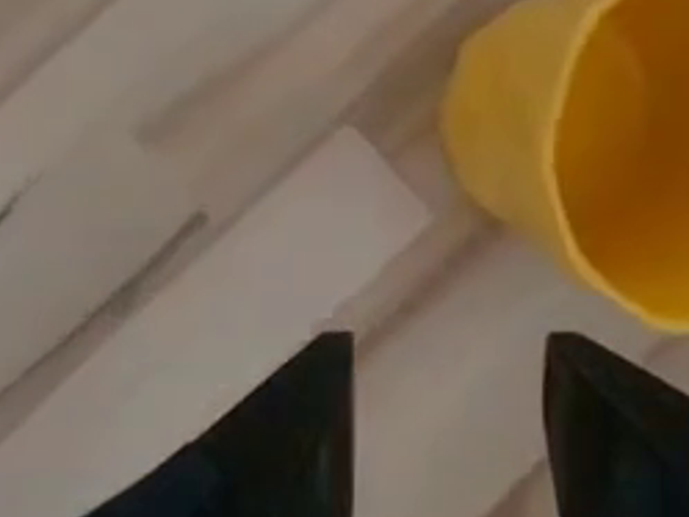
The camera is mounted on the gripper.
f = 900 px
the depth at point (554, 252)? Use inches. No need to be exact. roughly 8 in
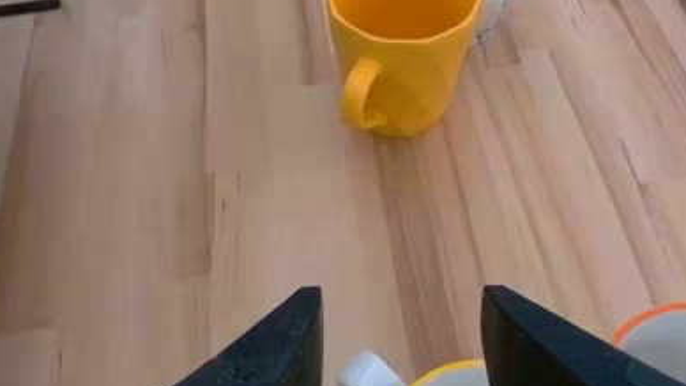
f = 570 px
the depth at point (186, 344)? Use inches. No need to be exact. roughly 13 in
